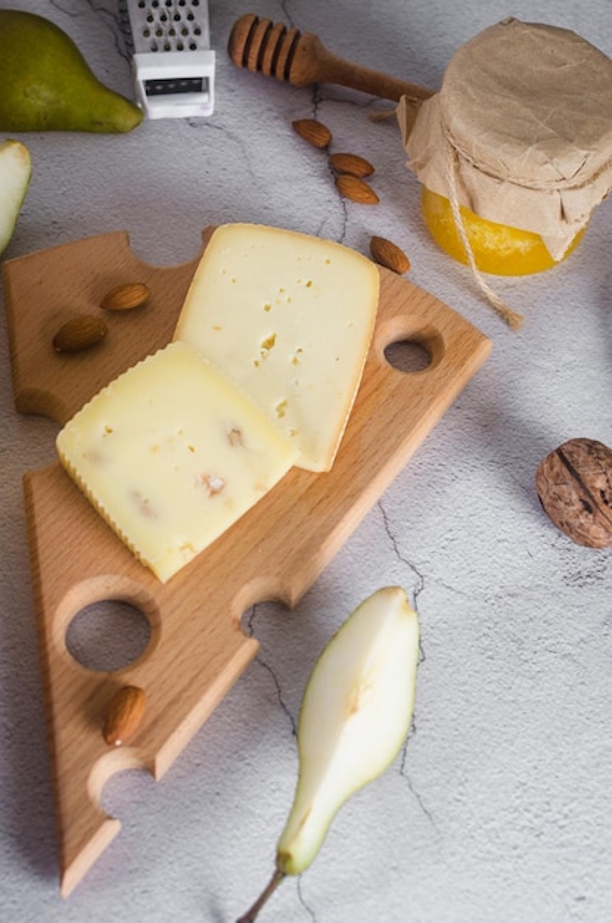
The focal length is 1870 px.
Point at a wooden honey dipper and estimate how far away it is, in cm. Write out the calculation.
Location: (306, 61)
Edge pixels: (230, 36), (428, 98)
Size in pixels = √((428 − 230)² + (98 − 36)²) = 207 px
Actual size ≈ 9.5 cm
Depth = focal length × actual size ÷ size in pixels = 1870 × 9.5 ÷ 207 = 85.8 cm
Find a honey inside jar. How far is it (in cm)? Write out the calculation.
Location: (488, 241)
Edge pixels: (423, 216), (558, 264)
Size in pixels = √((558 − 423)² + (264 − 216)²) = 143 px
Actual size ≈ 6.1 cm
Depth = focal length × actual size ÷ size in pixels = 1870 × 6.1 ÷ 143 = 79.8 cm
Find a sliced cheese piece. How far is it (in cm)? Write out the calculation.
Location: (173, 457)
Edge pixels: (61, 457), (297, 454)
Size in pixels = √((297 − 61)² + (457 − 454)²) = 236 px
Actual size ≈ 8.7 cm
Depth = focal length × actual size ÷ size in pixels = 1870 × 8.7 ÷ 236 = 68.9 cm
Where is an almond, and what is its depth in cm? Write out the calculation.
Location: (123, 714)
Edge pixels: (109, 745), (136, 686)
Size in pixels = √((136 − 109)² + (745 − 686)²) = 65 px
Actual size ≈ 2.3 cm
Depth = focal length × actual size ÷ size in pixels = 1870 × 2.3 ÷ 65 = 66.2 cm
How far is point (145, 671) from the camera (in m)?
0.672
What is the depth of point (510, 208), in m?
0.752
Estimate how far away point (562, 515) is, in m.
0.728
